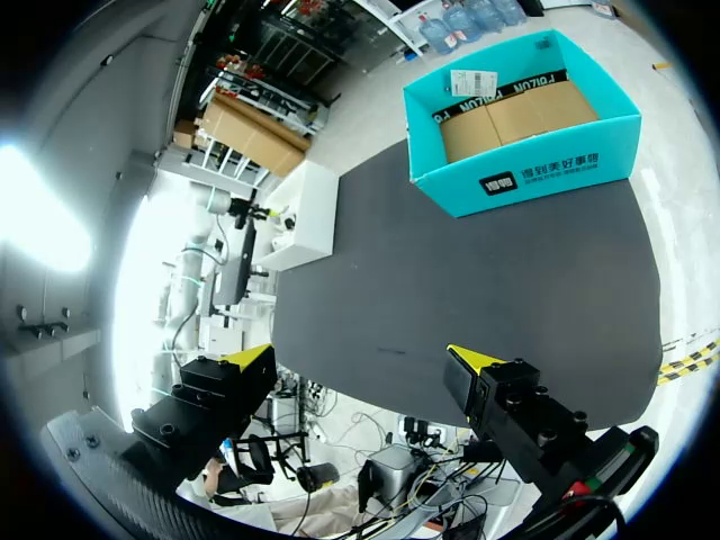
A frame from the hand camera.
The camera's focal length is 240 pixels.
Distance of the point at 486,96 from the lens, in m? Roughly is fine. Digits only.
0.4
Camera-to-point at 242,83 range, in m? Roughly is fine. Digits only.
2.2
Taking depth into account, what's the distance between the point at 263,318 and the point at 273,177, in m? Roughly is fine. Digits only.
2.7
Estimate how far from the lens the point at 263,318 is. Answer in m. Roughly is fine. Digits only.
3.1
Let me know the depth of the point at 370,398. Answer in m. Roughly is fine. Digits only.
0.5
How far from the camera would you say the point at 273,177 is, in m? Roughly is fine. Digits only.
4.2
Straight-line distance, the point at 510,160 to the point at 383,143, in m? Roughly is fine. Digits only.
2.0
